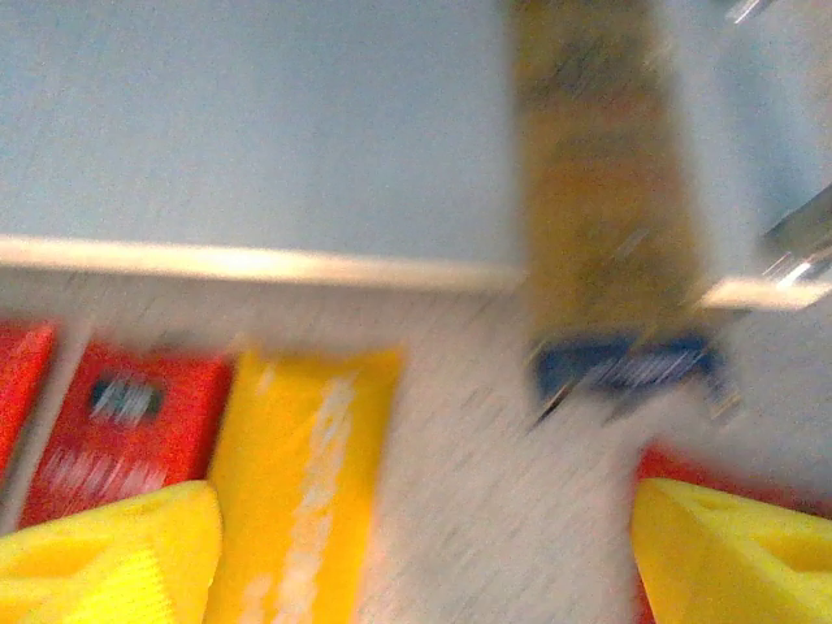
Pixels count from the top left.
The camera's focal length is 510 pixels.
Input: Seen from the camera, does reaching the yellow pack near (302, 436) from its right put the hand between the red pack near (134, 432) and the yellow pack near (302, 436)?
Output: no
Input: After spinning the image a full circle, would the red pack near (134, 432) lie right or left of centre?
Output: left
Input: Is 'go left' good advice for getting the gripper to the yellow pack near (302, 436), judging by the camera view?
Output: yes
